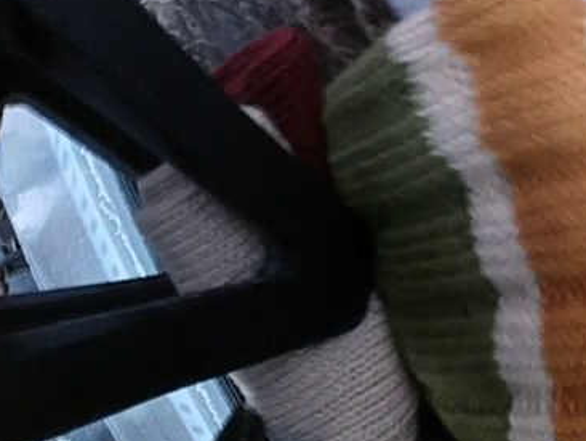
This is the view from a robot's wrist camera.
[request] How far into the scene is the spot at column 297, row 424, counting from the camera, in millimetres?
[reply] approximately 71 millimetres
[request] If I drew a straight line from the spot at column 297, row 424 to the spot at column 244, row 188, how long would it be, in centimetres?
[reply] approximately 3.3 centimetres
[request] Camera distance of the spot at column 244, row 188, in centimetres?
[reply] approximately 6.3 centimetres
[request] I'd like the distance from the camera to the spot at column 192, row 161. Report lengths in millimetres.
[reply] approximately 59 millimetres
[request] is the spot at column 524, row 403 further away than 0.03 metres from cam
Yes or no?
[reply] yes
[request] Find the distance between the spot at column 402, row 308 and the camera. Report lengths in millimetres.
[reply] approximately 69 millimetres
